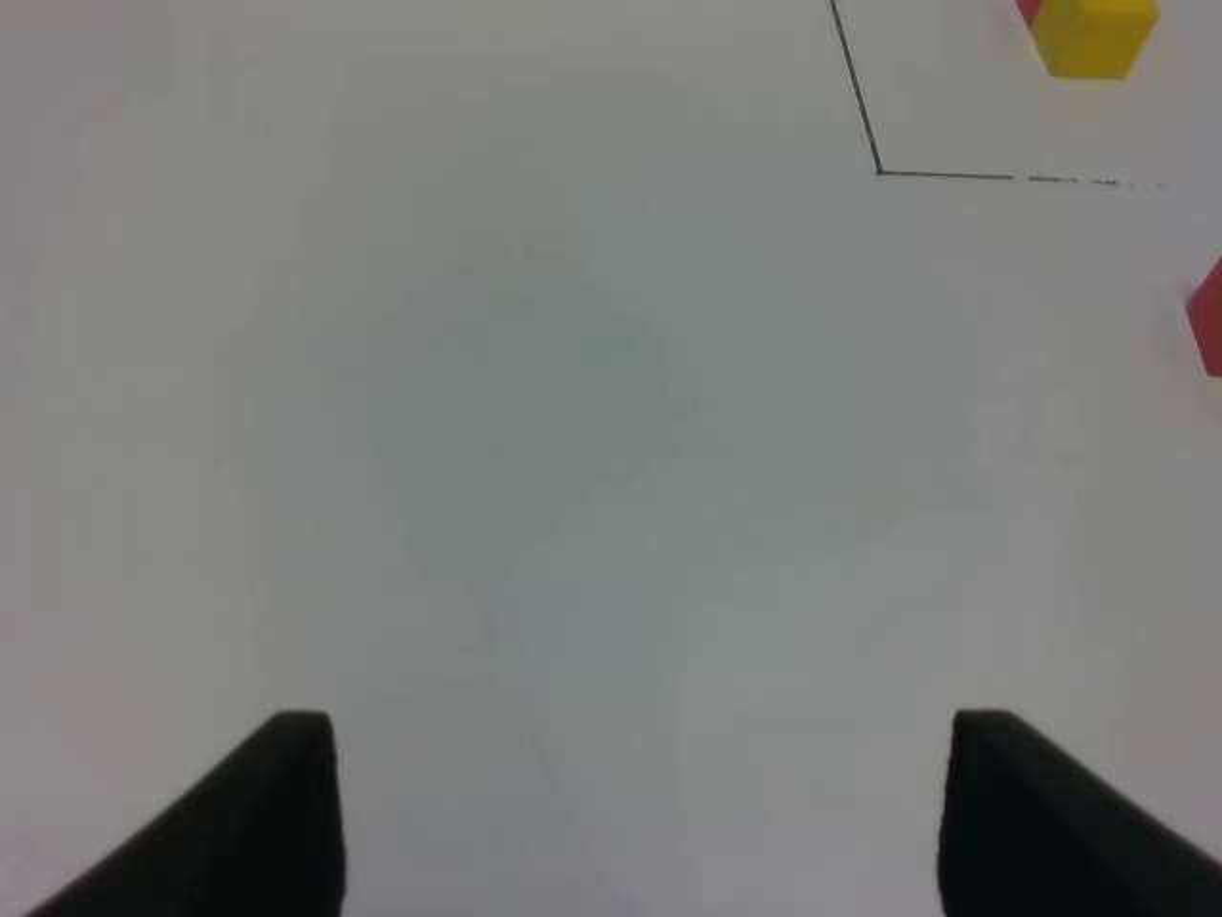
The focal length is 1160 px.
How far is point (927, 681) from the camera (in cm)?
33.2
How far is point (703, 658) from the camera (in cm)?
33.3
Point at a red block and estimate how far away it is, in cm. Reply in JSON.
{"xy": [1207, 300], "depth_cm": 42.7}
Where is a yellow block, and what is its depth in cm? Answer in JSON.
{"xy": [1089, 39], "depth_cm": 51.8}
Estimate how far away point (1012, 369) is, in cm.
41.3
